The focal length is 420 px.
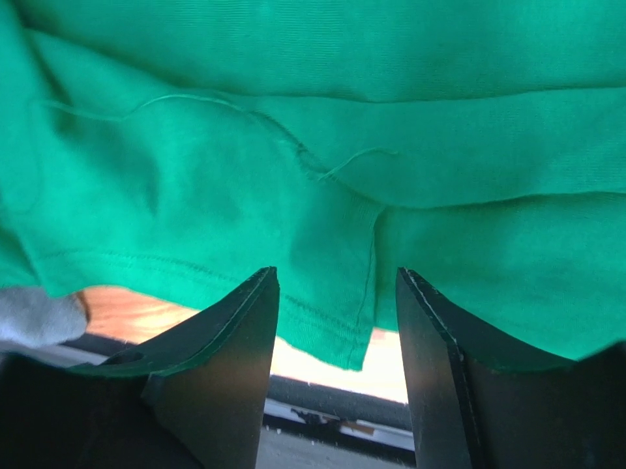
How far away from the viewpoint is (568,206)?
124 mm

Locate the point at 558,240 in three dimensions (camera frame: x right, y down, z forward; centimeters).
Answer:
(7.7, 0.2, 12.7)

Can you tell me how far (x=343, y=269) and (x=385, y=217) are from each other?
2.6 centimetres

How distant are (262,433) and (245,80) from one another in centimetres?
18.8

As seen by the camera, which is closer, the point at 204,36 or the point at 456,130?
the point at 456,130

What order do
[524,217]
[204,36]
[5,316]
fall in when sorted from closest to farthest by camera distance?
[524,217]
[204,36]
[5,316]

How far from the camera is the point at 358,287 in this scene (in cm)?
16.0

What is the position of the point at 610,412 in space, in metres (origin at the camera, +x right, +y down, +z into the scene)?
(0.026, 0.016, 0.035)

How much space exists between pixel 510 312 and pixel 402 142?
7.1cm

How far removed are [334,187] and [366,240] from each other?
22 mm

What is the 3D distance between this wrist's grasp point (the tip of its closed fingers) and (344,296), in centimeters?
1.6

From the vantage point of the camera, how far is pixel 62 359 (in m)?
0.30

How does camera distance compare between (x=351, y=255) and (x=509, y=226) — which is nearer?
(x=509, y=226)

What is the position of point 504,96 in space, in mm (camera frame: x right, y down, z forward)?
(55, -40, 117)

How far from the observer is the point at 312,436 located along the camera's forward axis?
8.88 inches

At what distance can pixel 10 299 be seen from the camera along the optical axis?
225 mm

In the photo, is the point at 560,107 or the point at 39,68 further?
the point at 39,68

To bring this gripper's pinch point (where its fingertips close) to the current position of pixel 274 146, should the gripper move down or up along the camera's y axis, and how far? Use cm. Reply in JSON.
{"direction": "up", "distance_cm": 4.8}

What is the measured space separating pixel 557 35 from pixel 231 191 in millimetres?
119

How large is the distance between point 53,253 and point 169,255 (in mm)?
58

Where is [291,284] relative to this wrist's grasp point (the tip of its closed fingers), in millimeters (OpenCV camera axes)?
(-17, 4, 22)

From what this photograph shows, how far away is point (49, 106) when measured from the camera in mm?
167

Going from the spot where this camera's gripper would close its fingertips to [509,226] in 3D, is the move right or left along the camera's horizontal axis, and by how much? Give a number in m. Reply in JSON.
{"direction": "right", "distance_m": 0.055}

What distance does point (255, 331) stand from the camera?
0.365 ft

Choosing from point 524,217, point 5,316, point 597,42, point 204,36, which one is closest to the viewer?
point 597,42

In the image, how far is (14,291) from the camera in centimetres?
22.1

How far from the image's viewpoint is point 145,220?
18.2 cm
